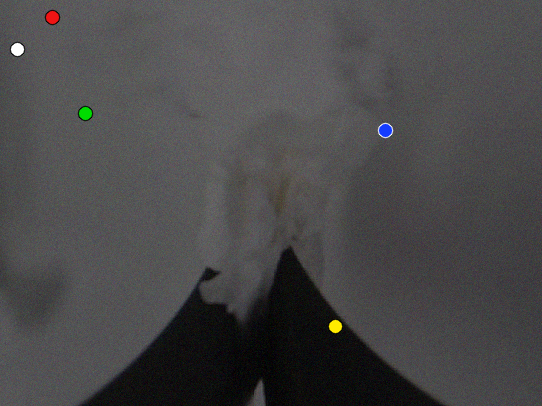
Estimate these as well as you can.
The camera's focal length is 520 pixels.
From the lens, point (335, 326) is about 8.5cm away.
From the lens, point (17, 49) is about 23.9cm away.
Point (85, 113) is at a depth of 24.3cm.
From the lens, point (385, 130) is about 22.2cm away.
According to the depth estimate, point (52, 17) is 23.1cm from the camera.
